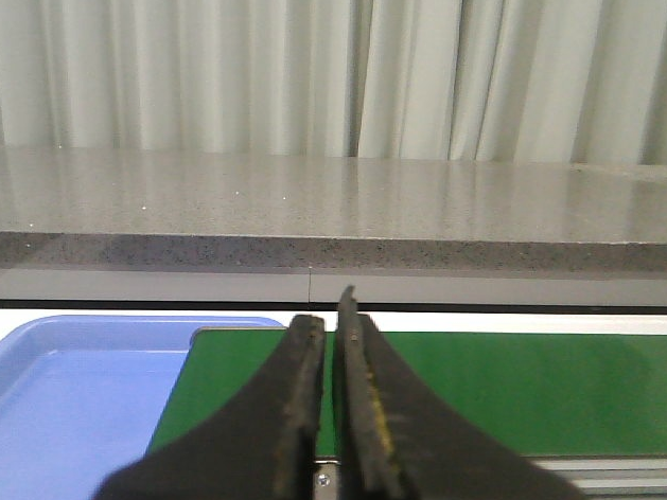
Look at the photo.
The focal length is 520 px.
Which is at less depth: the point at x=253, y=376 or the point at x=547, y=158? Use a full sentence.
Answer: From the camera's viewpoint, the closer of the point at x=253, y=376 and the point at x=547, y=158 is the point at x=253, y=376.
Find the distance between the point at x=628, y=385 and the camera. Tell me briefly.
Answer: The point at x=628, y=385 sits 0.386 metres from the camera.
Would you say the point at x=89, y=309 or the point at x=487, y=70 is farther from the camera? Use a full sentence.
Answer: Between the point at x=487, y=70 and the point at x=89, y=309, the one that lies farther from the camera is the point at x=487, y=70.
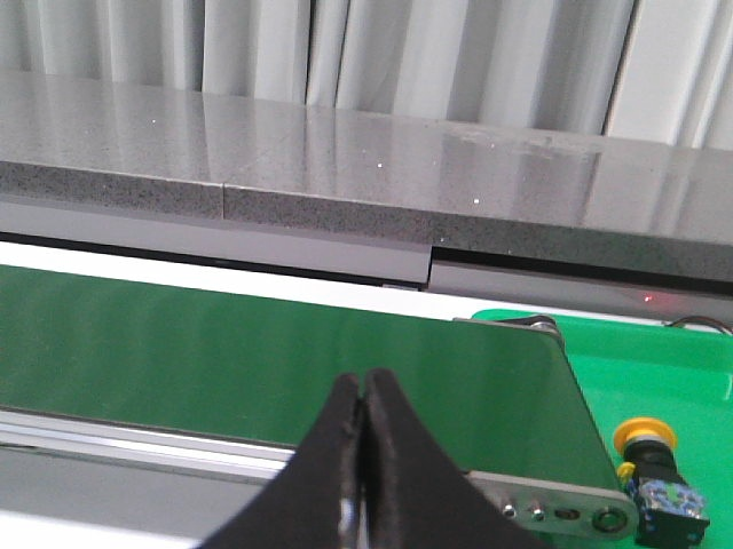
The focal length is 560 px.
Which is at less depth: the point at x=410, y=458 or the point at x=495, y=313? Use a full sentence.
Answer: From the camera's viewpoint, the closer of the point at x=410, y=458 and the point at x=495, y=313 is the point at x=410, y=458.
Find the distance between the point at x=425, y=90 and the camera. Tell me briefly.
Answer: The point at x=425, y=90 sits 1.089 metres from the camera.
